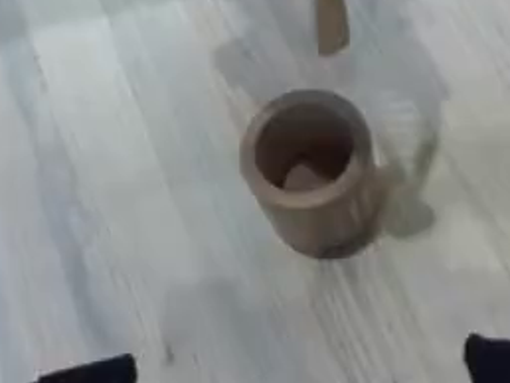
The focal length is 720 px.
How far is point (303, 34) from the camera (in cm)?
39.8
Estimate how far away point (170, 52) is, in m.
0.410
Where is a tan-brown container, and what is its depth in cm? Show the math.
Position in the image: (333, 226)
Opposite edges: (274, 100), (360, 242)
Span in the image = sqrt((360 - 274)**2 + (242 - 100)**2) = 166 px
Physical span ~ 7.9 cm
Depth = focal length * physical span / span in the image = 720 * 7.9 / 166 = 34.3 cm
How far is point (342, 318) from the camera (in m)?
0.349
